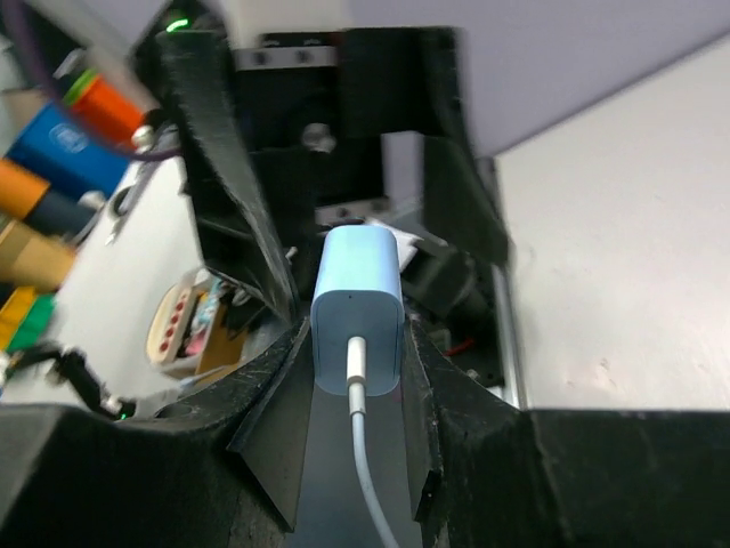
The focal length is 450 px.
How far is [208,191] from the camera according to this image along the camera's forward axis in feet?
0.660

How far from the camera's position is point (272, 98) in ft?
0.715

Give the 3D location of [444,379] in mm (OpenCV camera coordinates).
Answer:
(15, 23, 95)

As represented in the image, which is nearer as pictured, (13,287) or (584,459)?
(584,459)

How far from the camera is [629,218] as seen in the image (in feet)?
1.738

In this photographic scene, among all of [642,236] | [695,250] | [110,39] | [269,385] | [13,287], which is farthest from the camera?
[13,287]

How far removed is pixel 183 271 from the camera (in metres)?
1.575

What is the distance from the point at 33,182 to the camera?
85.53 inches

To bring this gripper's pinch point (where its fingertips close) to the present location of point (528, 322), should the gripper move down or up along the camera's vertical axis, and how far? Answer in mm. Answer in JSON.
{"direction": "down", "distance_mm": 44}

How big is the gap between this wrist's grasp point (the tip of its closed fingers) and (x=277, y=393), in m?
0.047

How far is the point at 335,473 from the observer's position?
0.626 meters

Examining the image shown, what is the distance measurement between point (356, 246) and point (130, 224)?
2.242m

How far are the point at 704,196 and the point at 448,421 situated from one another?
0.541 m

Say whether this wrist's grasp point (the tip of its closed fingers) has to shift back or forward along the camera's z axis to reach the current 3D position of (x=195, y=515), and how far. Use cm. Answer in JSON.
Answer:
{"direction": "back", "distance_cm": 7.9}

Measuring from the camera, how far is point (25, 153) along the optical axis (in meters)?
2.180

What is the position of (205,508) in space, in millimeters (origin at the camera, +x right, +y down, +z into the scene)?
(-27, 38, 72)

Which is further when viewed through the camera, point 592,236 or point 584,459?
point 592,236

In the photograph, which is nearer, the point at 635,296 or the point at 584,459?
the point at 584,459

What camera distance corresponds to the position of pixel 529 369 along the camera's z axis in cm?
51.8

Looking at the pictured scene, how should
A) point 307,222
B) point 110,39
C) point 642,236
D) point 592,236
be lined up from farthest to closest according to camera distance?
point 110,39 → point 592,236 → point 642,236 → point 307,222

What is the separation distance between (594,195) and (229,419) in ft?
1.968

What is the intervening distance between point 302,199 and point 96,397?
2.977 feet

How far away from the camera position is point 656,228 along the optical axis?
501 millimetres

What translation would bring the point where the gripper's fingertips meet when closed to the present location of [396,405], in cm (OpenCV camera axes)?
(3.6, 16.6, 46.6)

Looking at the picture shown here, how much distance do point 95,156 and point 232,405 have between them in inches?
110.39

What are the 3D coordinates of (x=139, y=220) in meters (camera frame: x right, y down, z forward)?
(-1.077, -0.233, 2.049)

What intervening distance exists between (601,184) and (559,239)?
9.0 cm
